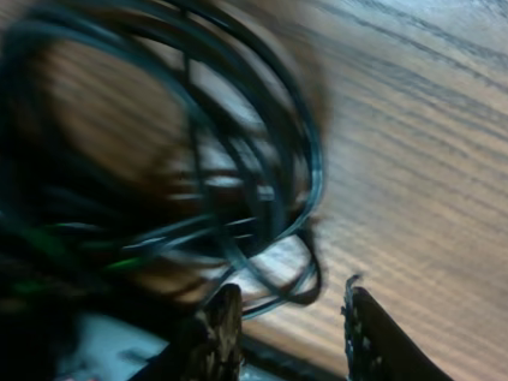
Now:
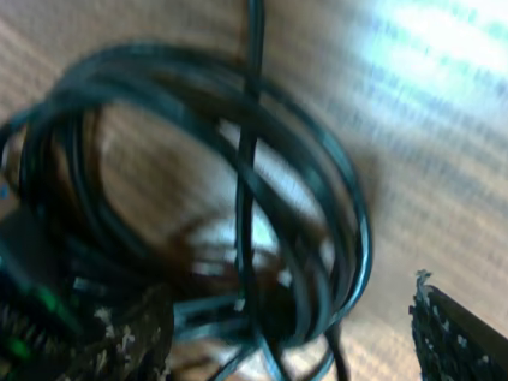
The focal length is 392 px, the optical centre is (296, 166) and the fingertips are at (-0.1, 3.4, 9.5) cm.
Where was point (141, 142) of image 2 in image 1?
[91, 82]
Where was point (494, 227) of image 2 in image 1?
[442, 116]
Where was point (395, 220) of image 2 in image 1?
[348, 122]
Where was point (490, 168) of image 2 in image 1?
[430, 57]
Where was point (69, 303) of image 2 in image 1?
[59, 241]
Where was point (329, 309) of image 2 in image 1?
[285, 210]
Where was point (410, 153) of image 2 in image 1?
[351, 51]
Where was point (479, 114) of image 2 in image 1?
[411, 3]
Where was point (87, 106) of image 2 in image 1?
[27, 52]
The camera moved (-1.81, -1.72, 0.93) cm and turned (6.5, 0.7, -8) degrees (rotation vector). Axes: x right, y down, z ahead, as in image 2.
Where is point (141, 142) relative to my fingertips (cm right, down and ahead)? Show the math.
Match in image 1: (91, 82)
Lens distortion: small
With the camera's turn undone = (91, 82) rotated by (-6.5, -0.7, 8) degrees = (100, 100)
Shift in y = 100 − 142 = -42 px
Pixels from centre = 100 − 166 = -66 px
Depth = (focal length × move down − pixels from centre × move ahead) ÷ shift = (392 × (-1.72) − (-66) × 0.93) ÷ (-42) = (-674.24 − (-61.38)) ÷ (-42) = -612.86 ÷ (-42) = 14.6 cm
Right of the camera = (x − centre x) × depth ÷ focal length = (141 − 296) × 14.6 ÷ 392 = -5.8 cm
Down from the camera = (y − centre y) × depth ÷ focal length = (142 − 166) × 14.6 ÷ 392 = -0.9 cm
Offset = (right, down, depth) − fingertips = (-5.8, -0.9, 14.6) − (-0.1, 3.4, 9.5) = (-5.7, -4.3, 5.1) cm
Is that point where the fingertips would close? no
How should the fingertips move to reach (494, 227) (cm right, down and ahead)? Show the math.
Match in image 1: (442, 116)
Lens distortion: small
With the camera's turn undone = (442, 116) rotated by (-6.5, -0.7, 8) degrees = (438, 181)
Shift in x = 438 − 494 = -56 px
Pixels from centre = 438 − 296 = 142 px
Depth = (focal length × move right − pixels from centre × move ahead) ÷ shift = (392 × (-1.81) − 142 × 0.93) ÷ (-56) = (-709.52 − 132.06) ÷ (-56) = -841.58 ÷ (-56) = 15.0 cm
Right of the camera = (x − centre x) × depth ÷ focal length = (494 − 296) × 15.0 ÷ 392 = 7.6 cm
Down from the camera = (y − centre y) × depth ÷ focal length = (227 − 166) × 15.0 ÷ 392 = 2.3 cm
Offset = (right, down, depth) − fingertips = (7.6, 2.3, 15.0) − (-0.1, 3.4, 9.5) = (7.7, -1.1, 5.5) cm
Is that point where the fingertips would close? no
